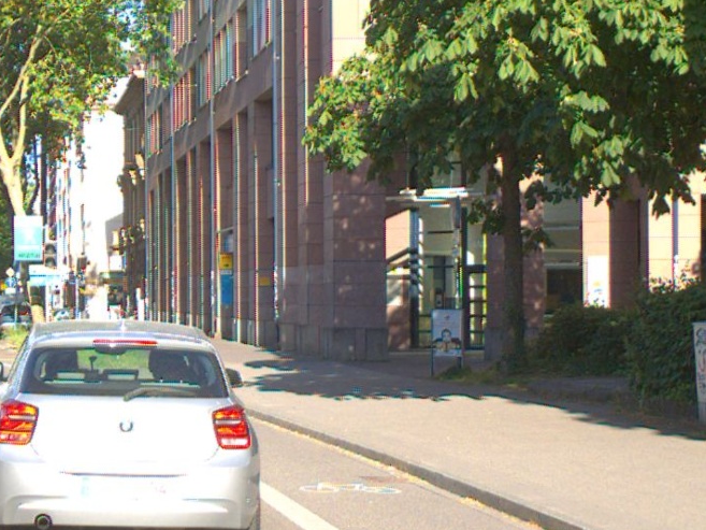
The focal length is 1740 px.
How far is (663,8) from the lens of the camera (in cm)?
1924

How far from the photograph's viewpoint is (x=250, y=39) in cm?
5469

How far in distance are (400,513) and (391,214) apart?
117 ft

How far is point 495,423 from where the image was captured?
68.3ft

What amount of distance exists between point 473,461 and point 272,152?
125 feet

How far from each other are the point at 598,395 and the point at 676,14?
703cm

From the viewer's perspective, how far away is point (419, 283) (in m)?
48.7

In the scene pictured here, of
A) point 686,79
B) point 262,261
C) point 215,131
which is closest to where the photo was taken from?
point 686,79

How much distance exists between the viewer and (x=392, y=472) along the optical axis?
16.7m

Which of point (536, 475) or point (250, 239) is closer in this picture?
point (536, 475)

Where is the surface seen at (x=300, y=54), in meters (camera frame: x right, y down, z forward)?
(-1.40, -5.28, 45.79)

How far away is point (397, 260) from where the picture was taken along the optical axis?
48826 millimetres

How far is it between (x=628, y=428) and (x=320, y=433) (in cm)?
393

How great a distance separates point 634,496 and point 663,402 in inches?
309

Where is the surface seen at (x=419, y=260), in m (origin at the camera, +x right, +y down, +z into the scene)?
(1.83, -0.11, 48.79)

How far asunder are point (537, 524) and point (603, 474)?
2273 millimetres

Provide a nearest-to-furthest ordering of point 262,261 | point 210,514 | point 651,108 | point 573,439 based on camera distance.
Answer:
point 210,514 → point 573,439 → point 651,108 → point 262,261

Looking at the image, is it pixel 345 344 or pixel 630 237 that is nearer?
pixel 345 344

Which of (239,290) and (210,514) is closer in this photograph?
(210,514)

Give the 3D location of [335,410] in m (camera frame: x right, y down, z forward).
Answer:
(-0.25, 1.92, 24.05)

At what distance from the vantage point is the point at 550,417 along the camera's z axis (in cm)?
2123

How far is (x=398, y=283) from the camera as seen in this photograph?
160 ft

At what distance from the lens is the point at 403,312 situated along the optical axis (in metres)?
48.8
